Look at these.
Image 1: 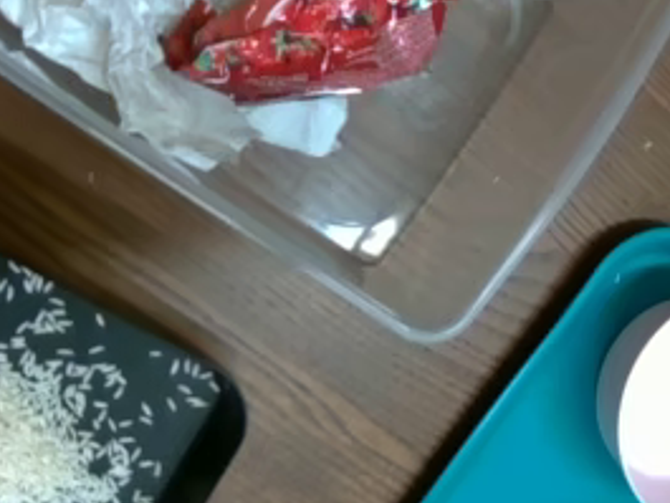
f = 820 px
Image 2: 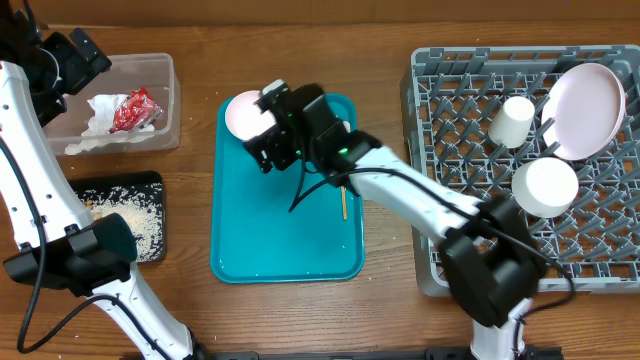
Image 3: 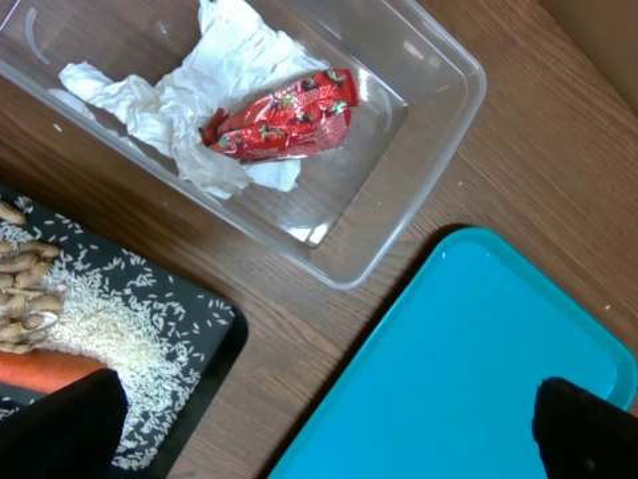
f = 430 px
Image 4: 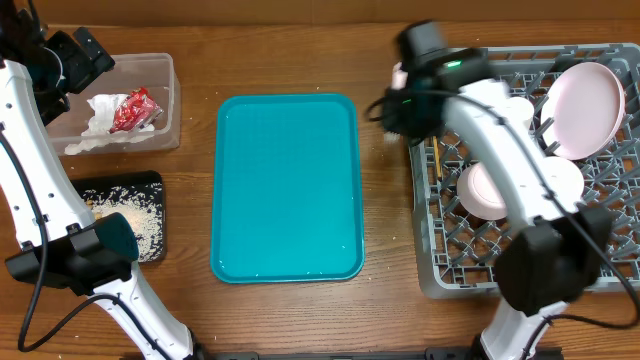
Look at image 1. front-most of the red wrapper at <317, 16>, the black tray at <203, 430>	red wrapper
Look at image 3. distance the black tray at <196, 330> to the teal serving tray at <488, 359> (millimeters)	288
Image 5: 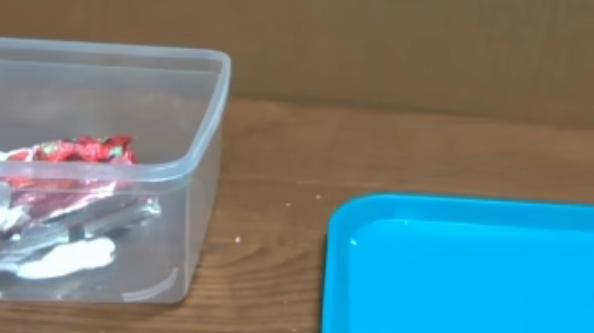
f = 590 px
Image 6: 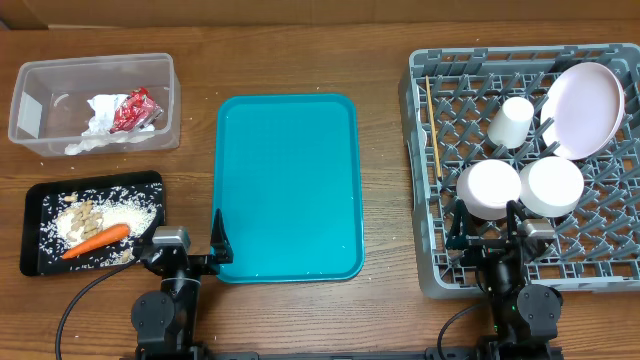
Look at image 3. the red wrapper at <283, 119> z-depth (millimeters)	306
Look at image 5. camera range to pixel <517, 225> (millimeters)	426
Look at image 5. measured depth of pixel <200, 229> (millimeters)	375
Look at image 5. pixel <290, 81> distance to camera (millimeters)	620
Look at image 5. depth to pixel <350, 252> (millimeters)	391
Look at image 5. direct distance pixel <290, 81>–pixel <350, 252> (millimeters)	275
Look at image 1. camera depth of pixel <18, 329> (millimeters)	357
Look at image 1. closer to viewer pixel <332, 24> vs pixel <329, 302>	pixel <332, 24>
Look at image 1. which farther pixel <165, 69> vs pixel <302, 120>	pixel <302, 120>
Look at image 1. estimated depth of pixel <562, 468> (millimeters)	413
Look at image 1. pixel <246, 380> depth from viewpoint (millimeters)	382
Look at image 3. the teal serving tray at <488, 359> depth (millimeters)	433
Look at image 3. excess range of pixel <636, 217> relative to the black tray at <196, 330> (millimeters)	90
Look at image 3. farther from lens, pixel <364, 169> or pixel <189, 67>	pixel <364, 169>
